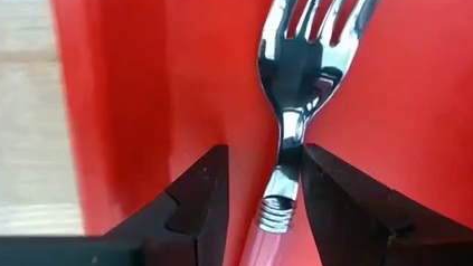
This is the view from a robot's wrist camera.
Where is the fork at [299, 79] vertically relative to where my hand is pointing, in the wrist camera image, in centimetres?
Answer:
2.6 cm up.
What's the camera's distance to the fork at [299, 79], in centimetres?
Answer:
10.1 cm.
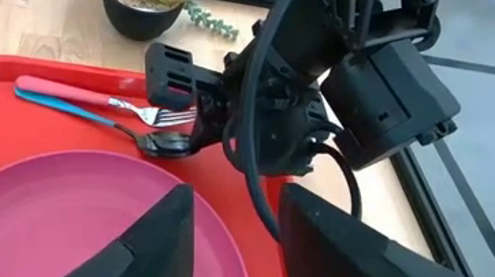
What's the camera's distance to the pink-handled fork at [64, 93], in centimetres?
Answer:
45.5 cm.
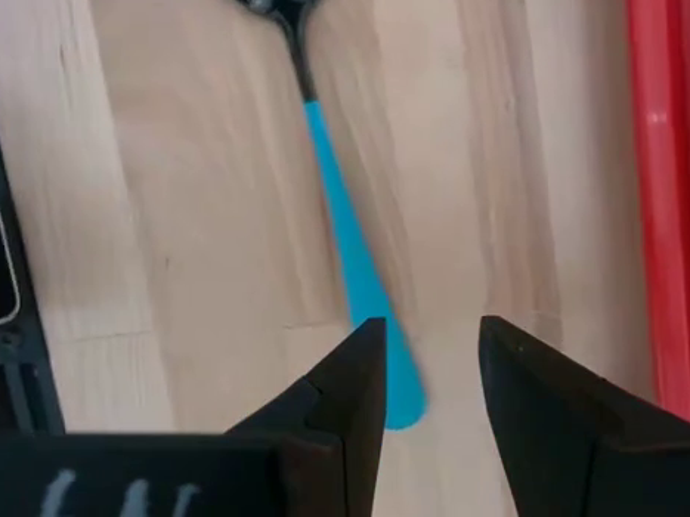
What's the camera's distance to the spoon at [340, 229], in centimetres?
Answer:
15.9 cm.
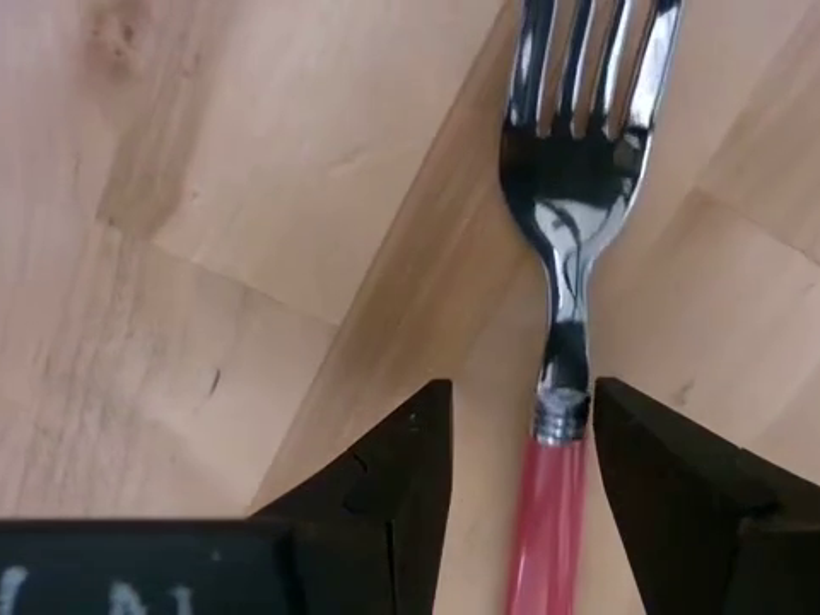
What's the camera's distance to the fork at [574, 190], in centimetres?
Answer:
9.8 cm.
